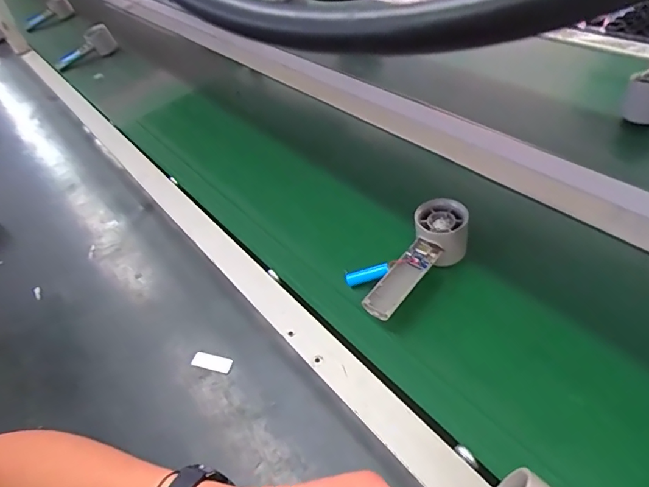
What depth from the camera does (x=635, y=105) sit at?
0.644m

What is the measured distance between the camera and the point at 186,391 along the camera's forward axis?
1.603 ft

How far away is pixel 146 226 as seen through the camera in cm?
66.5

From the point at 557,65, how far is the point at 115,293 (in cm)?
95.0

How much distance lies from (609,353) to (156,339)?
0.474m

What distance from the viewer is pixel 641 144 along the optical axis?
669mm

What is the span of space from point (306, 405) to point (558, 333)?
267 mm

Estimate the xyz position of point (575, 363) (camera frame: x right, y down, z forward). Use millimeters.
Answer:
(244, 117, 468)

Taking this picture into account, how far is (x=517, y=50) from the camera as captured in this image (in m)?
1.035

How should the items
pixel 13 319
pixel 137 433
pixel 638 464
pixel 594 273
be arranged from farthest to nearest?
pixel 13 319, pixel 594 273, pixel 137 433, pixel 638 464

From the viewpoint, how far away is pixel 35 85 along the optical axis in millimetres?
1087

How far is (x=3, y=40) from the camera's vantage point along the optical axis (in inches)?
48.54

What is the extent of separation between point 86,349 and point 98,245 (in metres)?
0.169

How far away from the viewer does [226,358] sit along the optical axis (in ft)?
1.639

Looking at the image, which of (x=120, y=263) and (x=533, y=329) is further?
(x=120, y=263)

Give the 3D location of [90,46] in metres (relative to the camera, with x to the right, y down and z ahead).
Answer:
(-0.521, -0.438, 1.072)

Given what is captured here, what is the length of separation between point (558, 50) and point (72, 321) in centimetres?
100.8

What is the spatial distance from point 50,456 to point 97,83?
908mm

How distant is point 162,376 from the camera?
19.96 inches

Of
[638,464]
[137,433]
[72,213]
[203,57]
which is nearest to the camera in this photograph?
[638,464]

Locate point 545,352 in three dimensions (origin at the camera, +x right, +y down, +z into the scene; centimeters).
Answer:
(22.1, 10.9, 48.1)

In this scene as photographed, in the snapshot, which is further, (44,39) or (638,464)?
(44,39)

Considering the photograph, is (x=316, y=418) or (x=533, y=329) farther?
(x=533, y=329)
